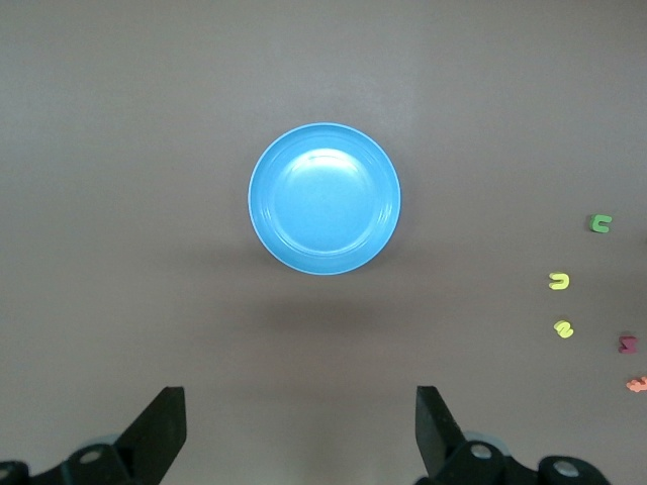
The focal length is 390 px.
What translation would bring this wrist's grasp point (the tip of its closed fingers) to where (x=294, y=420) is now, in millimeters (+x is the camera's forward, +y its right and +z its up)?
(426, -38, -201)

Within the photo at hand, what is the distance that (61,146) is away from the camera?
51.1cm

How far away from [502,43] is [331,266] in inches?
14.08

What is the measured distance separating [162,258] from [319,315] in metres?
0.234

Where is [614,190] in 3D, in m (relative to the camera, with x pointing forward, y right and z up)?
(0.528, 0.391, 0.077)

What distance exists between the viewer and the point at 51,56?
49.0 cm

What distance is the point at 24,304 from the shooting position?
1.813ft

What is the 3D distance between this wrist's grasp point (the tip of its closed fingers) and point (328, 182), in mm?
382

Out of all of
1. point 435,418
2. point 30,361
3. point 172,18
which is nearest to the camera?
point 435,418

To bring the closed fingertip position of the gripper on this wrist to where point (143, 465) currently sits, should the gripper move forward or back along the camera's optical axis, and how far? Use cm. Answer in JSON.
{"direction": "back", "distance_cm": 4.7}

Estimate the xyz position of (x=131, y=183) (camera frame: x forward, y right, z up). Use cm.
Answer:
(52.1, -26.0, 8.5)

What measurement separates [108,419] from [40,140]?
0.412m

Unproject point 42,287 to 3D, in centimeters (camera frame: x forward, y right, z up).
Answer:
(54.8, -40.0, -5.7)

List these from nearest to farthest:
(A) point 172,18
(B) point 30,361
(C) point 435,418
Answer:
1. (C) point 435,418
2. (A) point 172,18
3. (B) point 30,361

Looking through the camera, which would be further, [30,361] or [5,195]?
[30,361]

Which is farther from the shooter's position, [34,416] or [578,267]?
[34,416]

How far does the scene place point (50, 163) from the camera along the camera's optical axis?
1.688 ft

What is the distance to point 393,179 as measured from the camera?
0.499 meters

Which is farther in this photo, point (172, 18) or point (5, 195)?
point (5, 195)

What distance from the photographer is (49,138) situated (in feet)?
1.670

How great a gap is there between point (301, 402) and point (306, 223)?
0.887 ft

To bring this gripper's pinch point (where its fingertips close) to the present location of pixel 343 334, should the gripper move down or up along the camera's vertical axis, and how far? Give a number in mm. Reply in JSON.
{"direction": "down", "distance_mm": 64}

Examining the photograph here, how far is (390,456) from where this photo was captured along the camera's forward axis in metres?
0.603

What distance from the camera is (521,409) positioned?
0.589m

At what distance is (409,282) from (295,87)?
302 millimetres

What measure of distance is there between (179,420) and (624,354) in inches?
26.05

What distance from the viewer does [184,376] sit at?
0.575m
